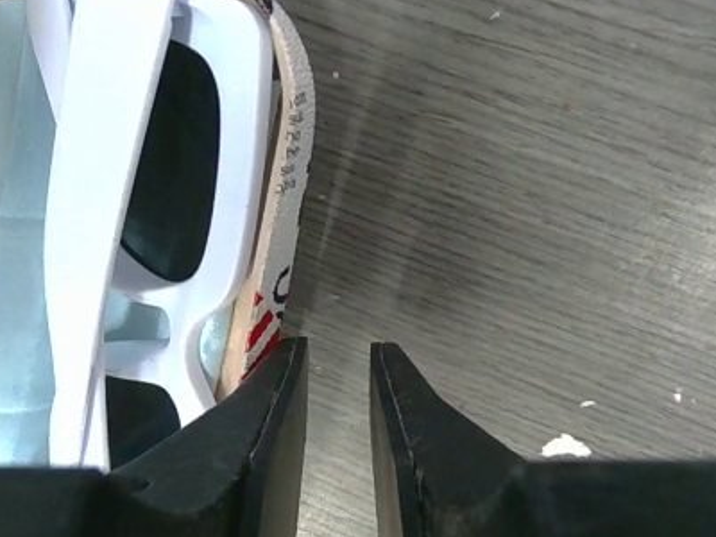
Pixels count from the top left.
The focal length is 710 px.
Query: Measure how far the point at (172, 38) and the pale blue cloth near (0, 194) are from each other. I need it in centimetres. Number only.
Result: 5.0
Query: Give me the depth of the point at (199, 405). I need it in centimetres. Number only.
Result: 13.6
Query: Please tell me the depth of the pale blue cloth near (0, 194) as seen from the camera. I need it in centimetres. Number only.
Result: 13.6
Query: Does the point at (174, 235) appear deeper in the image than the point at (240, 455)? Return a boolean.
Result: true
Query: Distance of the point at (258, 426) relative to the point at (212, 144) (centimetres)? Number only.
Result: 5.2
Query: What's the depth to the point at (258, 426) (centimetres)? Number only.
Result: 9.6
Query: depth of the point at (566, 43)
I need it in centimetres. Number only.
Result: 13.1
Query: Estimate the camera's range to the point at (212, 144). I need it in centimetres. Number only.
Result: 12.2
